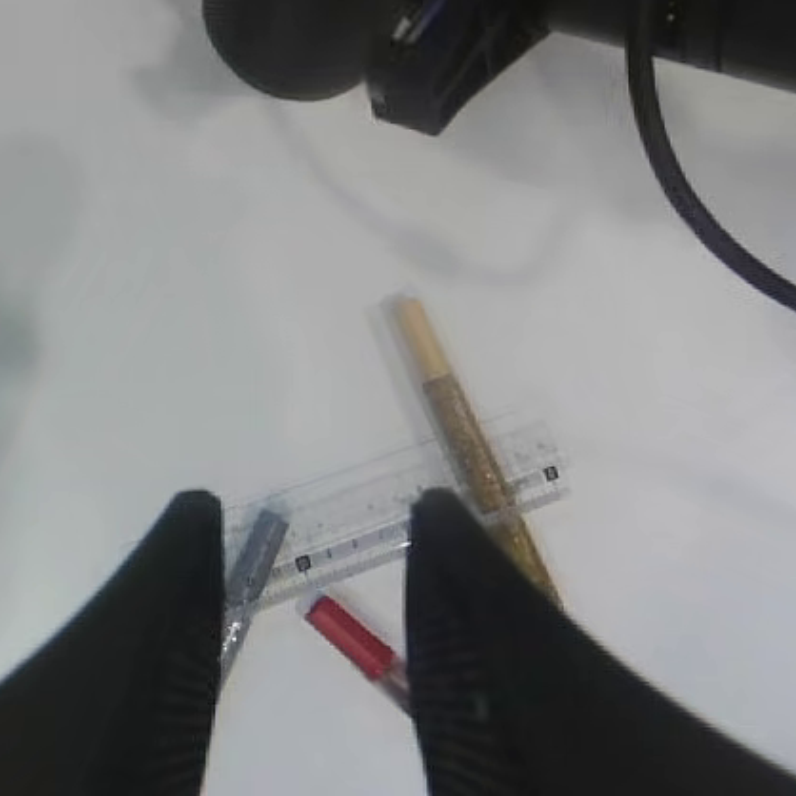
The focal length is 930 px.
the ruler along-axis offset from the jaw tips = 7.8 inches.
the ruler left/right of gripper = Right.
